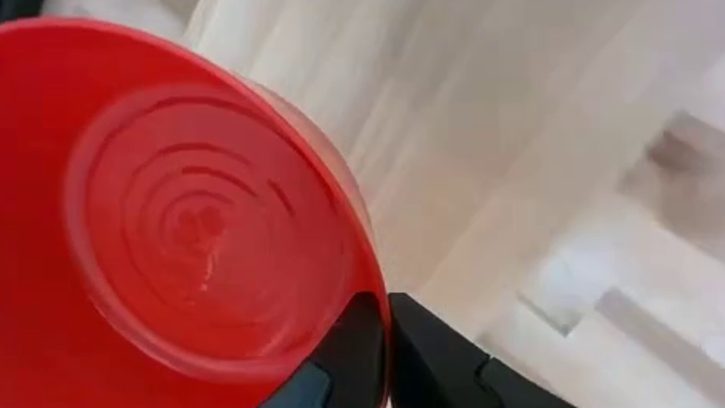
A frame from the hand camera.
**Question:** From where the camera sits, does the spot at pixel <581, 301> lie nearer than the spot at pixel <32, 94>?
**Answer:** No

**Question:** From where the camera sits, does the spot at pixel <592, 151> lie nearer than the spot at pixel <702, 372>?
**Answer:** Yes

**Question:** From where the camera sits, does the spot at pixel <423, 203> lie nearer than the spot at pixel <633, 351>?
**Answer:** Yes

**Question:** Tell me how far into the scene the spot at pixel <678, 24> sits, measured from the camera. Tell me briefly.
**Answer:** Roughly 16.8 cm from the viewpoint.

